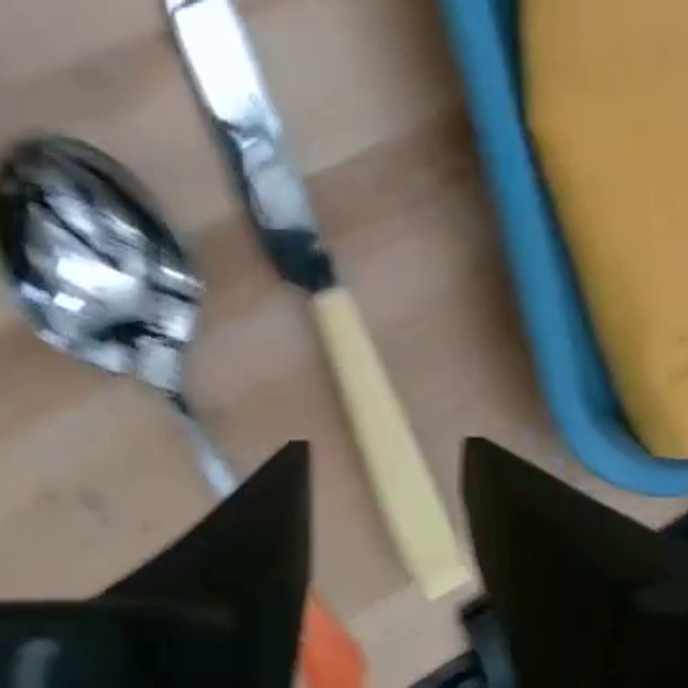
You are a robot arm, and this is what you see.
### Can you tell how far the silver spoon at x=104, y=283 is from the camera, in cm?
15.5 cm

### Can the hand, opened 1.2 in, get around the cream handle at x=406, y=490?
Yes

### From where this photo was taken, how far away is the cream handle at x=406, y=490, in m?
0.204 m

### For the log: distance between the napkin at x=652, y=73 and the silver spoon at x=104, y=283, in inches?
6.5 in

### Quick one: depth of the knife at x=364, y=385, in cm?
18.6 cm

